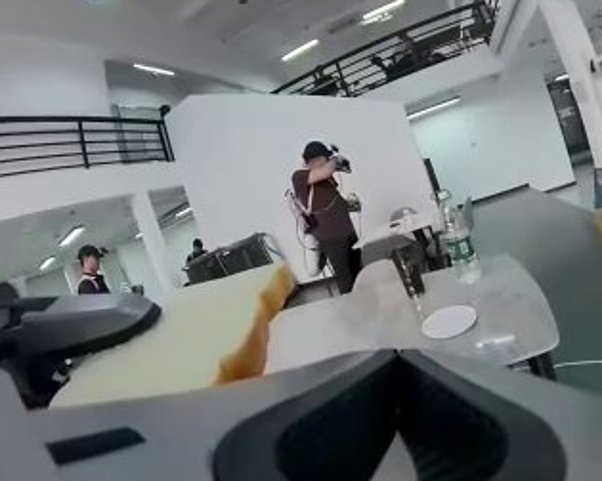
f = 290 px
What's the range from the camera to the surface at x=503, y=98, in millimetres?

approx. 3973 mm

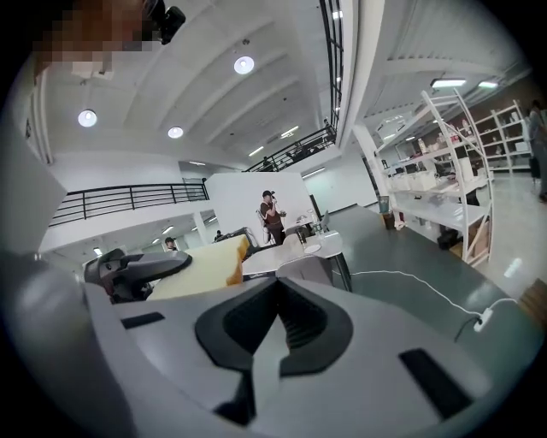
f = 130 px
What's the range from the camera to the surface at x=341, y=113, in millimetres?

approx. 2346 mm

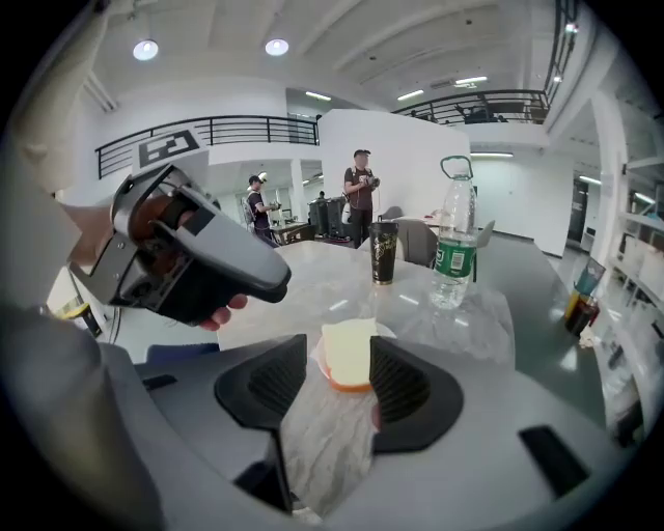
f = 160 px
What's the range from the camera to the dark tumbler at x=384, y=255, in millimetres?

approx. 431 mm

